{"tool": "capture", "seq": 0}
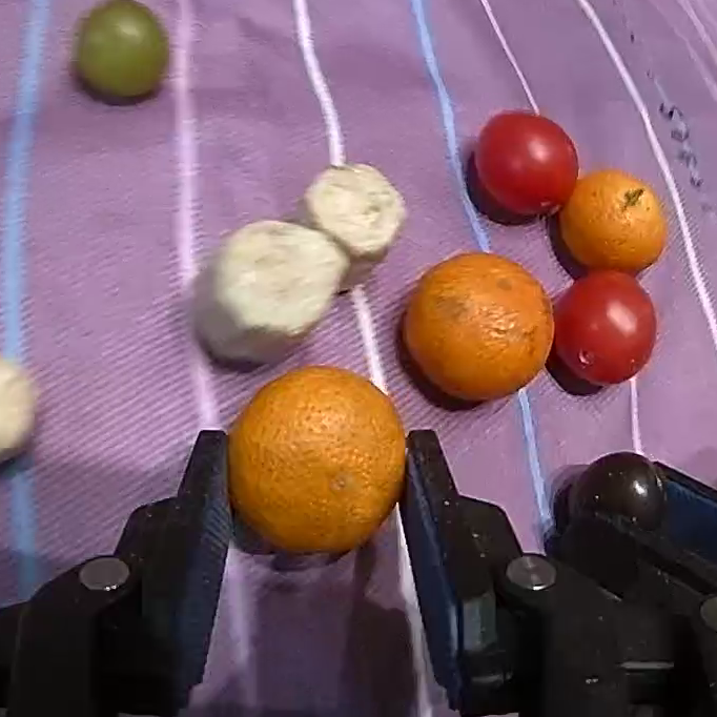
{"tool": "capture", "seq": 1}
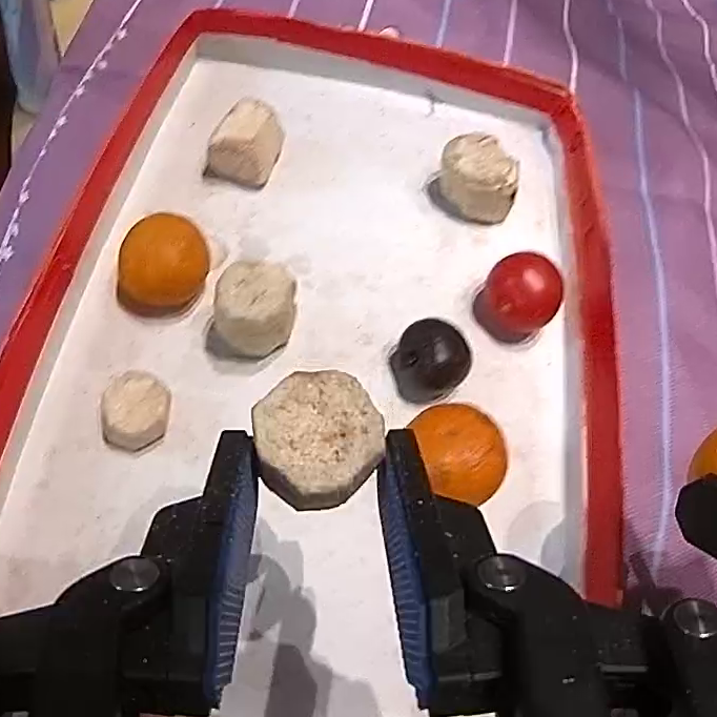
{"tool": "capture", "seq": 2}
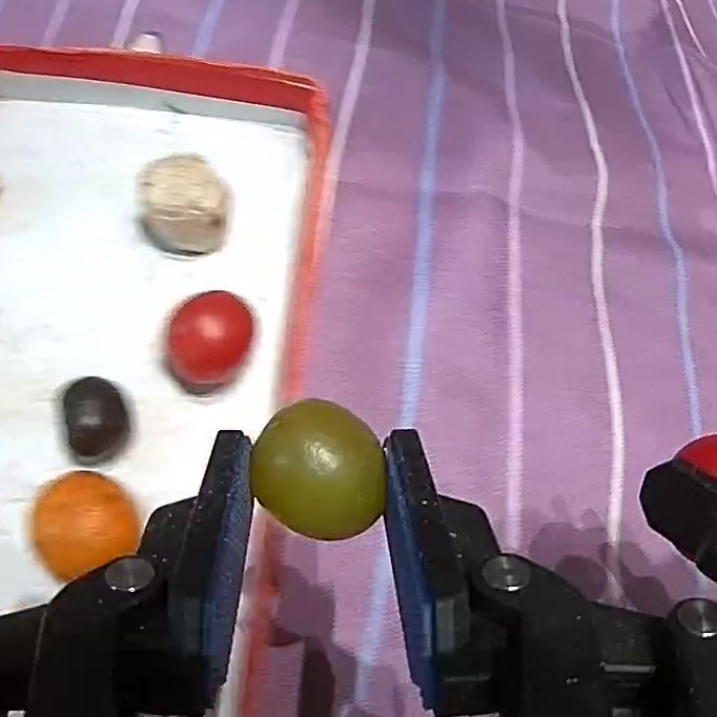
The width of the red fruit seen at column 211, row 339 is 30mm.
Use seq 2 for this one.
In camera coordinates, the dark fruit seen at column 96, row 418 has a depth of 192mm.
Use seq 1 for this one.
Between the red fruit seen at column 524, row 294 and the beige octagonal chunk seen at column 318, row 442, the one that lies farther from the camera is the red fruit.
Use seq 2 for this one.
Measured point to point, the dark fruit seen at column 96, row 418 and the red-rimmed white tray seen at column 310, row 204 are 116mm apart.
